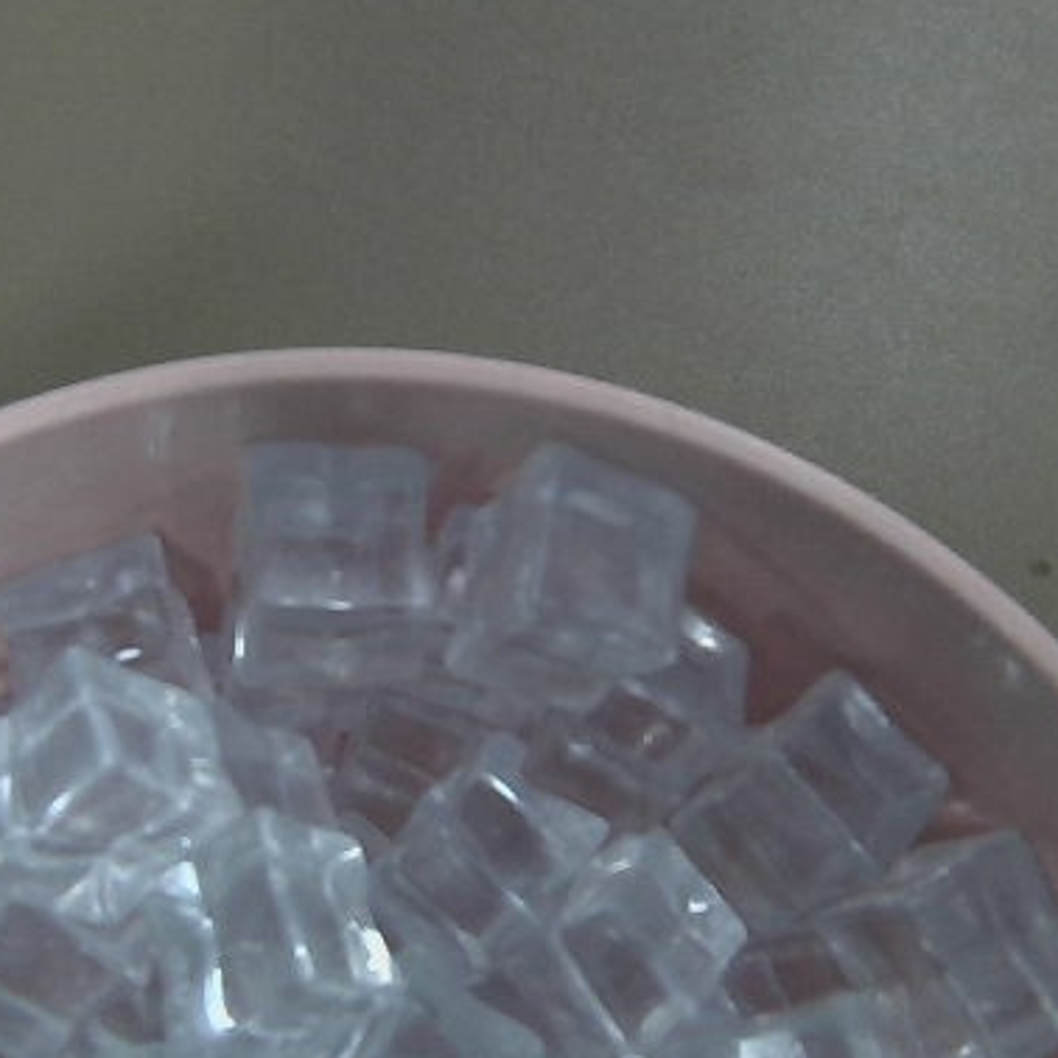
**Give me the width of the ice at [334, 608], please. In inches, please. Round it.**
1 in

